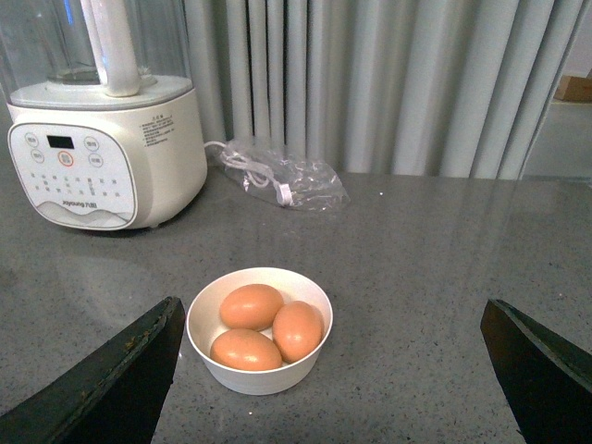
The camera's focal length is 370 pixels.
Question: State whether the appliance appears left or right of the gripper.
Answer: Left

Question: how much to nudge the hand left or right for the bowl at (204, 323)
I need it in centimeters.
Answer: Left 8.9 cm

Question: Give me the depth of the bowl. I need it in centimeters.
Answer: 32.2 cm

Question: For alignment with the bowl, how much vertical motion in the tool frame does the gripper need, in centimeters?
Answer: Down 16.5 cm

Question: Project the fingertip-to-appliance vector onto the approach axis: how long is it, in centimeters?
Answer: 31.8 cm

